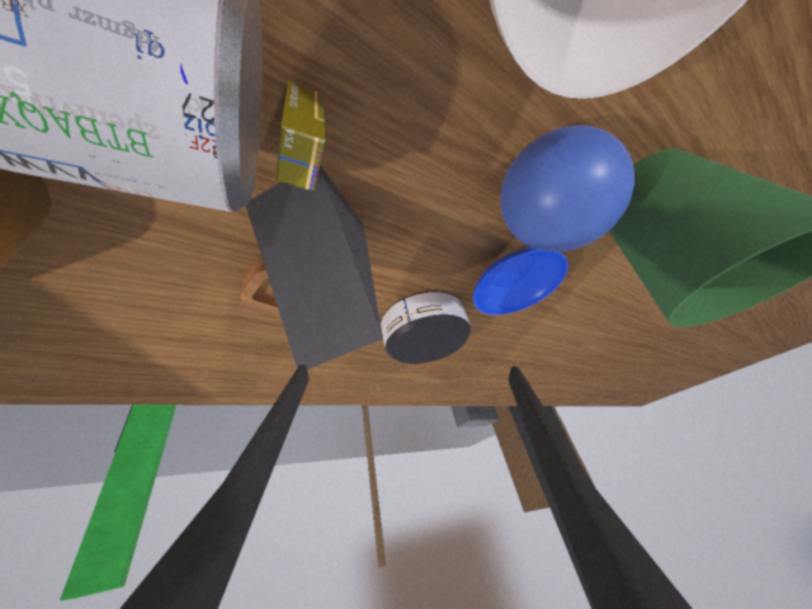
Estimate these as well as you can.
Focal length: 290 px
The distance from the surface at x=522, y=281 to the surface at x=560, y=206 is 0.144m.
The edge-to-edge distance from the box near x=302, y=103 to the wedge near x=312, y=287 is 0.011m.
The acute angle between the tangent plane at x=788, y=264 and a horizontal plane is 82 deg.
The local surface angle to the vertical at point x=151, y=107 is 80 deg.
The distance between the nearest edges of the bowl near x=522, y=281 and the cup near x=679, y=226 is 0.035m.
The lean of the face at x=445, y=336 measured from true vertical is 90 deg.
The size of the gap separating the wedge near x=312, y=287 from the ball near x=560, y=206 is 0.085m.
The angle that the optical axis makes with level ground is 37 deg.
